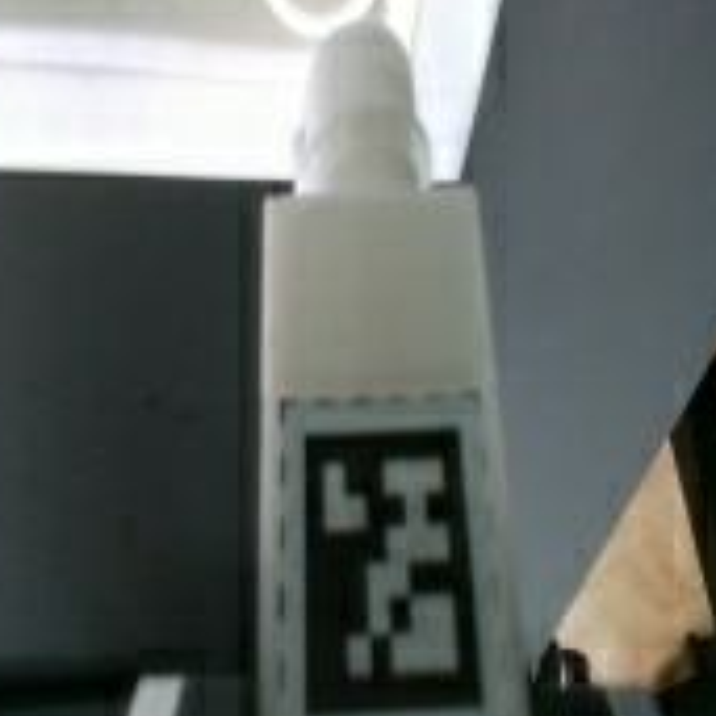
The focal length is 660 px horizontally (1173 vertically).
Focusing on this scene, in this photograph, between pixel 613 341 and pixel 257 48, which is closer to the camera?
pixel 257 48

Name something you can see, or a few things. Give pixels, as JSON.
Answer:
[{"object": "leg", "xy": [387, 416]}]

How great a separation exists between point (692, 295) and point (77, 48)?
0.259m

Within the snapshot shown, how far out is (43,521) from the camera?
1.056 feet

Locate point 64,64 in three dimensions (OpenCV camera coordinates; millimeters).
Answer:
(-73, -41, 164)

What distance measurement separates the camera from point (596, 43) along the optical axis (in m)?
0.222

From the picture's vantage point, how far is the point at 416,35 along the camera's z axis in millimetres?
172

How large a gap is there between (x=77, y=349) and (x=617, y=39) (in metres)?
0.210

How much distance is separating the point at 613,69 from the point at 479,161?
47 millimetres

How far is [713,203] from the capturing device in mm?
270

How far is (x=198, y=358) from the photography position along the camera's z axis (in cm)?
27.5

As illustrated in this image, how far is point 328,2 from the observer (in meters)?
0.164

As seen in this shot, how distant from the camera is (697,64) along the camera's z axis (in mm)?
233

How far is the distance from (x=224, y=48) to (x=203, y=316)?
0.340 feet

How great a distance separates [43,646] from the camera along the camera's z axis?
0.392m

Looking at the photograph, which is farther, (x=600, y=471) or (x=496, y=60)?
(x=600, y=471)

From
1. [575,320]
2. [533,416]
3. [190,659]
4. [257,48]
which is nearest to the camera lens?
[257,48]

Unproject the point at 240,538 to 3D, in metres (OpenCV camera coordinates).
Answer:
(-0.063, 0.055, 0.356)
